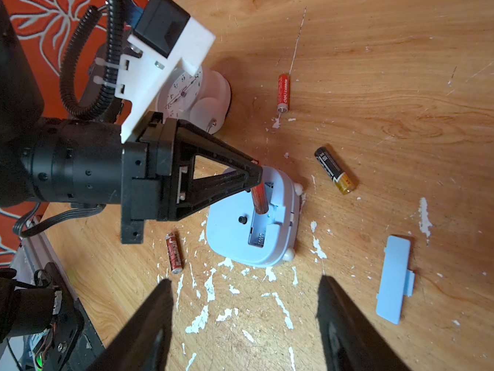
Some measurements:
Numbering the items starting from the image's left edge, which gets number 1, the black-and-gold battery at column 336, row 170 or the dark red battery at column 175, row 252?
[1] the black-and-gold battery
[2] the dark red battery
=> 2
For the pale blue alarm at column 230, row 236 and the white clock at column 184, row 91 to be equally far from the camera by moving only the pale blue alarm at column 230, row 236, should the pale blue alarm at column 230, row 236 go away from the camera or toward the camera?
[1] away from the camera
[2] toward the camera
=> 1
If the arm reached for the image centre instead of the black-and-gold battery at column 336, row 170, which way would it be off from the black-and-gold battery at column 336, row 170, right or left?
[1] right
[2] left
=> 2
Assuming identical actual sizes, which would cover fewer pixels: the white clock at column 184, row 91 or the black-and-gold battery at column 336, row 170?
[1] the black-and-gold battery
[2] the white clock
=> 2
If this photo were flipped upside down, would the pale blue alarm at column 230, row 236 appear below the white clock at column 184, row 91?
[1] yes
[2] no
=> 2
